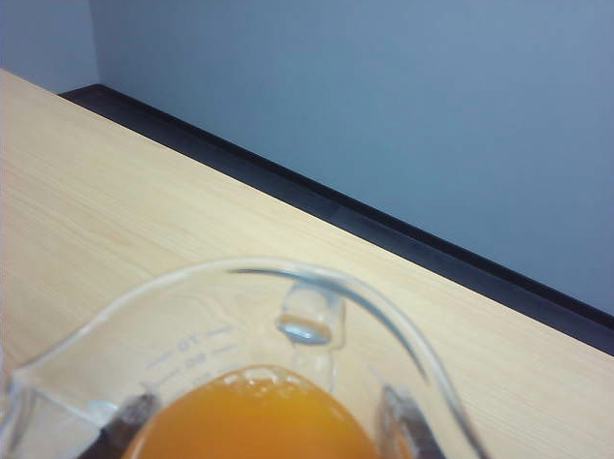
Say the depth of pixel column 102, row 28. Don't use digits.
two hundred two centimetres
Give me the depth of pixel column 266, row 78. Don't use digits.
one hundred seventy-four centimetres
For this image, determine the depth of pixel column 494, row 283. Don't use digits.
one hundred seventy-four centimetres
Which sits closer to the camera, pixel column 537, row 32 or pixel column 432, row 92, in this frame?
pixel column 537, row 32
